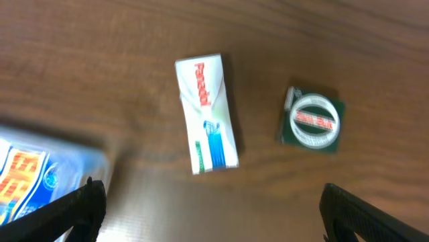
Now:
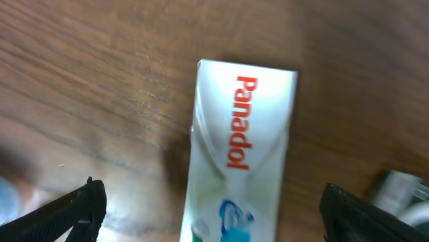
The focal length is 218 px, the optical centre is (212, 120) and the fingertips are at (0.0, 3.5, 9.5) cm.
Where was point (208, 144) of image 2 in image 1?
[189, 98]
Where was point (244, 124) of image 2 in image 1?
[203, 84]
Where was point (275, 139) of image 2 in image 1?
[219, 87]
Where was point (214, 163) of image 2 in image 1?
[195, 106]
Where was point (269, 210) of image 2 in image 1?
[227, 119]
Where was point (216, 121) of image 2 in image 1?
[190, 86]
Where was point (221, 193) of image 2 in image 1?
[202, 118]
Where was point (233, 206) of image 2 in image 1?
[209, 122]
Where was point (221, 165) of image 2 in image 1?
[198, 106]
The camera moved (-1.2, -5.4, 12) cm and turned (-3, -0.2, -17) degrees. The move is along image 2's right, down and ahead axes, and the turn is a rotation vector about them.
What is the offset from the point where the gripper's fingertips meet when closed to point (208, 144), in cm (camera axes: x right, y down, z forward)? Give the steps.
Match in image 1: (189, 98)
Lens distortion: small
Without the rotation = (189, 98) rotated by (3, 0.2, 17) degrees = (199, 81)
Disparity in y = 81 - 144 = -63 px
Pixels from centre = 81 - 120 = -39 px
Depth = (focal length × move down - pixels from centre × move ahead) / disparity = (218 × (-5.4) - (-39) × 12) / (-63) = (-1177.2 - (-468)) / (-63) = -709.2 / (-63) = 11.3 cm
Right of the camera = (x - centre x) × depth / focal length = (208 - 212) × 11.3 / 218 = -0.2 cm
Down from the camera = (y - centre y) × depth / focal length = (144 - 120) × 11.3 / 218 = 1.2 cm
Offset = (right, down, depth) - fingertips = (-0.2, 1.2, 11.3) - (0.0, 3.5, 9.5) = (-0.2, -2.3, 1.8) cm
Between the fingers? no
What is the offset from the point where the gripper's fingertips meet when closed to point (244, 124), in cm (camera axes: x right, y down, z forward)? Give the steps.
Match in image 1: (203, 84)
Lens distortion: small
Without the rotation = (203, 84) rotated by (3, 0.2, 17) degrees = (216, 71)
Disparity in y = 71 - 124 = -53 px
Pixels from centre = 71 - 120 = -49 px
Depth = (focal length × move down - pixels from centre × move ahead) / disparity = (218 × (-5.4) - (-49) × 12) / (-53) = (-1177.2 - (-588)) / (-53) = -589.2 / (-53) = 11.1 cm
Right of the camera = (x - centre x) × depth / focal length = (244 - 212) × 11.1 / 218 = 1.6 cm
Down from the camera = (y - centre y) × depth / focal length = (124 - 120) × 11.1 / 218 = 0.2 cm
Offset = (right, down, depth) - fingertips = (1.6, 0.2, 11.1) - (0.0, 3.5, 9.5) = (1.6, -3.3, 1.6) cm
Between the fingers? no
